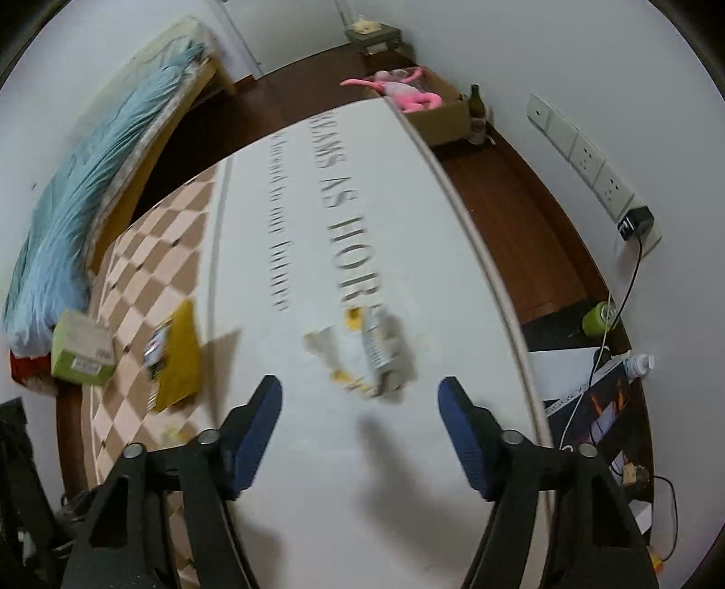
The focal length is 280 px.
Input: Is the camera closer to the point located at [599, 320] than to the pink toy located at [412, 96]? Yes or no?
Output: yes
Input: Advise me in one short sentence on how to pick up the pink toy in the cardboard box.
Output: Grip it gently around its body and lift it straight up so it clears the sides of the box.
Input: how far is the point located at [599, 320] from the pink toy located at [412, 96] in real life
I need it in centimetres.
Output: About 81.2 cm, straight-line.
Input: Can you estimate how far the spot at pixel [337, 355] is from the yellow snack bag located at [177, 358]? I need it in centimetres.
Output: roughly 11.9 cm
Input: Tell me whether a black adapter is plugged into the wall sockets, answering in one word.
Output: Yes
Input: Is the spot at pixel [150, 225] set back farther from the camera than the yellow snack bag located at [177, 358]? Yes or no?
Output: yes
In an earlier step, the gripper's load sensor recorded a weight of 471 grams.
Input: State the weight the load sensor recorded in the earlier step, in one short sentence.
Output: The load sensor recorded 471 grams.
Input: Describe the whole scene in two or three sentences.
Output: A long white mat with printed lettering and a brown checkered border lies on a dark wooden floor, with a small grey and yellow item in the middle of it and a yellow packet near its left side. A bed with a light blue cover is on the left, and a cardboard box holding a pink toy sits beyond the mat. Along the white wall on the right are power sockets, a cable and a dark case or bag with assorted items.
